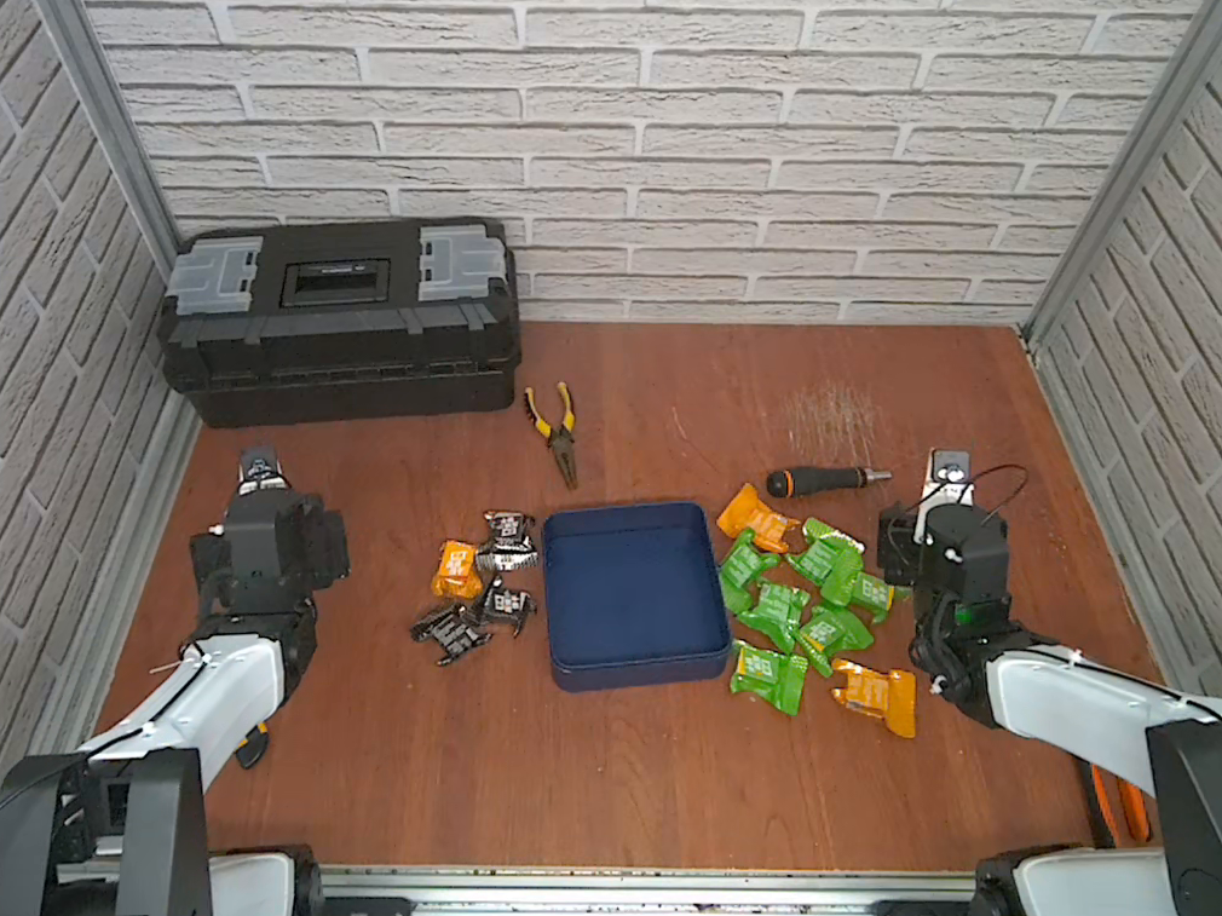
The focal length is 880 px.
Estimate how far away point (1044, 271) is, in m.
1.198
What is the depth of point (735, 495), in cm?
103.7
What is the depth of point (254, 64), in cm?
97.3
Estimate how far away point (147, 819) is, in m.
0.434
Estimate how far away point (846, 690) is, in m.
0.892
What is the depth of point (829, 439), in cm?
111.2
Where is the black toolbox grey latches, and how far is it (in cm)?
(362, 317), 99.9 cm
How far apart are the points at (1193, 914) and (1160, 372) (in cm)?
72.4
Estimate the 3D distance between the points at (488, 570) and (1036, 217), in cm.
83.0
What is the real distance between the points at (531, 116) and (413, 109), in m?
0.137
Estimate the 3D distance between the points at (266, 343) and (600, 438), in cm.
41.4
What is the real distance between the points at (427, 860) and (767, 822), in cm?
31.9
